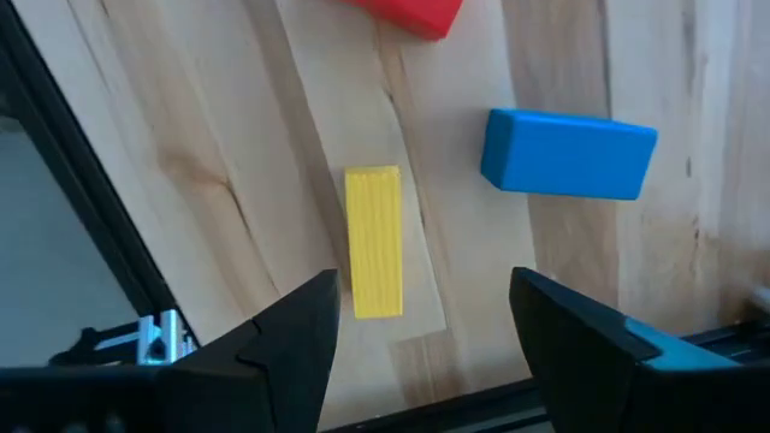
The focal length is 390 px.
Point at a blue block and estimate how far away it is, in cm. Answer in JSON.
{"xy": [555, 154], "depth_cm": 15.3}
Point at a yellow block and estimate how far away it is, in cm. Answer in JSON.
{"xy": [373, 182], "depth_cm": 16.8}
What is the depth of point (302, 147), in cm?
17.6
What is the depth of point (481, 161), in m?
0.184
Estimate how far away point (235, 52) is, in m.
0.160
